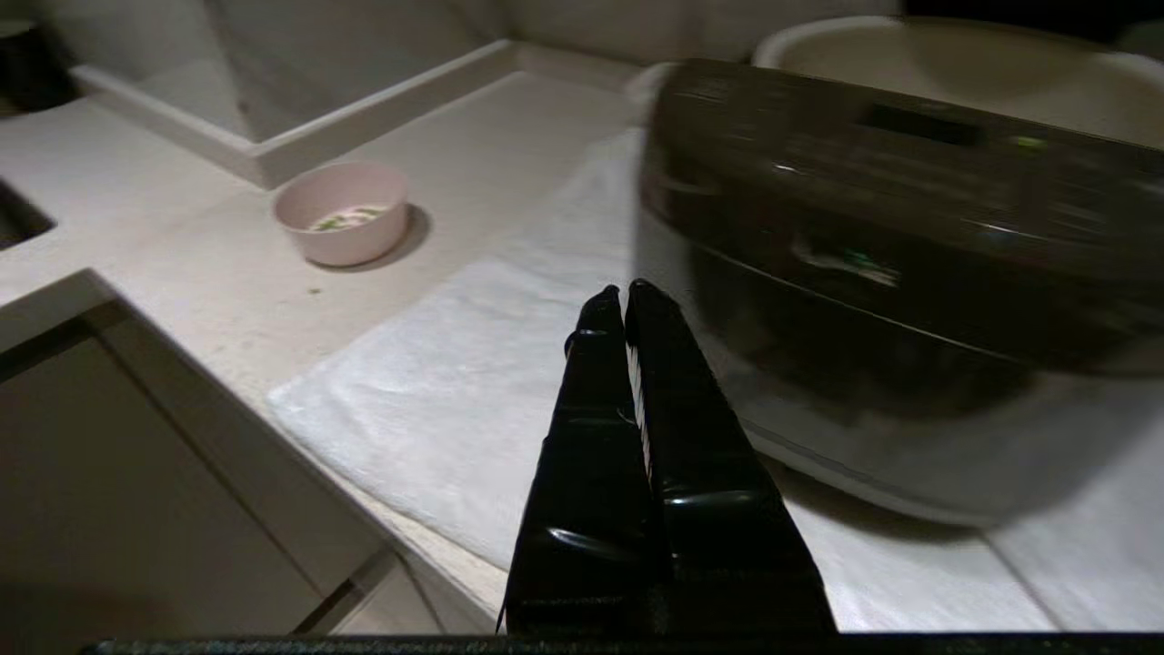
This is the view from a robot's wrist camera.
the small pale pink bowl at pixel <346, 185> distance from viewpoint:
59 cm
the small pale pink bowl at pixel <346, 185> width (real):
12 cm
